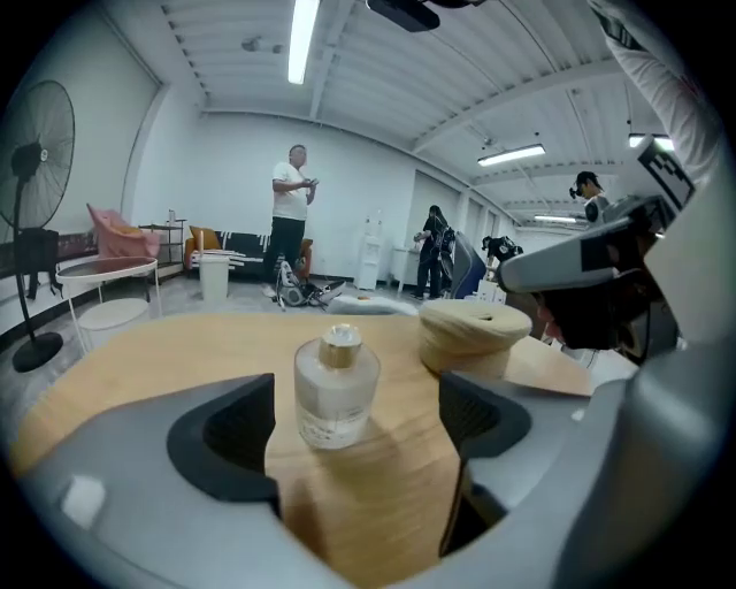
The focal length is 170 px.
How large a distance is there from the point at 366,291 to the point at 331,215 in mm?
1467

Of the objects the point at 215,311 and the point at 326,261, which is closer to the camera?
the point at 215,311

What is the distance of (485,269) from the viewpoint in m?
1.058

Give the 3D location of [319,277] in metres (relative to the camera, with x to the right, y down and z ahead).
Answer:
(-0.856, -0.260, 3.076)

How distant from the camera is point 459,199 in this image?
3.860 meters

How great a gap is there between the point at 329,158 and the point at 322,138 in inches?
15.64

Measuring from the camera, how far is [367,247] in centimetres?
269.5

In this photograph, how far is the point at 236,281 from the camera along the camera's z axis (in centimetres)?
206.5

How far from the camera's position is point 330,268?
3.117 meters

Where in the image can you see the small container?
(336, 384)

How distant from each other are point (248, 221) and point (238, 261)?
0.925 m

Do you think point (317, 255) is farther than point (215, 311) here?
Yes

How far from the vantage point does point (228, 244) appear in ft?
7.443

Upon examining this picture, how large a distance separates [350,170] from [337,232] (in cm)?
117.4

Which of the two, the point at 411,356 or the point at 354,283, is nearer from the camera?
the point at 411,356

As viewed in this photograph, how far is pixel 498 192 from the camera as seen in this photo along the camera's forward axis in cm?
373.5

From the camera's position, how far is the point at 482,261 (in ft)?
3.457

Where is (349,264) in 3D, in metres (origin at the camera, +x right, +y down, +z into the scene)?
(-0.326, -0.531, 3.228)
